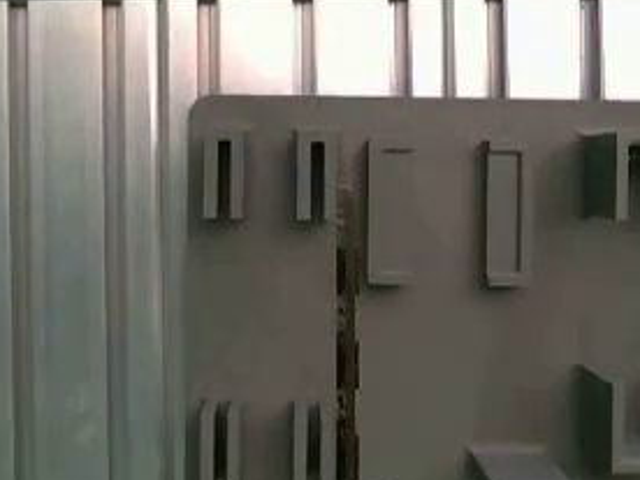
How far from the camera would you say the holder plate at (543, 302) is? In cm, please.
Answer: 37.9 cm.
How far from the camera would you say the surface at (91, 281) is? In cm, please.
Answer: 37.9 cm.
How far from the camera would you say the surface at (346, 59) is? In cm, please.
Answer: 37.5 cm.
